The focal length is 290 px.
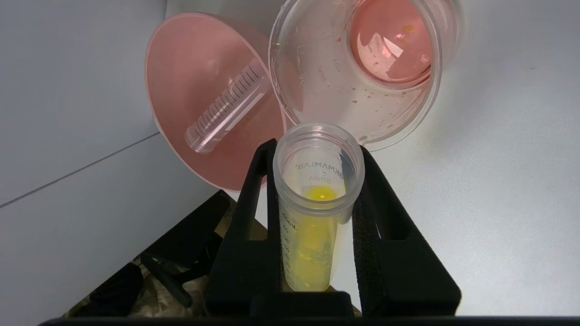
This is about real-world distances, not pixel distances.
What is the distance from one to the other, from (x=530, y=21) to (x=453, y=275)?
0.221 m

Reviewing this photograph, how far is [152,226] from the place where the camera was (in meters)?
0.654

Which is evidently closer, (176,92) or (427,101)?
(427,101)

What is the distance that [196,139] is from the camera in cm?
27.4

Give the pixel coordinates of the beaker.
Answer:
(362, 72)

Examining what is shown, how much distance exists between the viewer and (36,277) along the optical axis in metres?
0.409

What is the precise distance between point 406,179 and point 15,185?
0.383 m

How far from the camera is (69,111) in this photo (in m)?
0.291

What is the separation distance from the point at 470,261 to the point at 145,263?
92.9 centimetres

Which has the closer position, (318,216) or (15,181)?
(318,216)

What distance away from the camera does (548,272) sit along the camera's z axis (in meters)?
0.230

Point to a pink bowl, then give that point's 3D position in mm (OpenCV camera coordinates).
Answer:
[190,90], at (-96, -70, 290)

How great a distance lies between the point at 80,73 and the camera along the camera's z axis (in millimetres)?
276

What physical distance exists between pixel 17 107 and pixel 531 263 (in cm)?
44.7

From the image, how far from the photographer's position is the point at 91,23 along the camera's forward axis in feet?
0.833

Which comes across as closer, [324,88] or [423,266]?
[423,266]

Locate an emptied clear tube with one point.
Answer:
(226, 111)

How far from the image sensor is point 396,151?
0.823ft

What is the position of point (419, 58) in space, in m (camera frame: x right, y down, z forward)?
(0.094, -0.072, 0.205)

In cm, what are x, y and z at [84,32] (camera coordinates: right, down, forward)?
(-17.8, -11.3, 25.4)
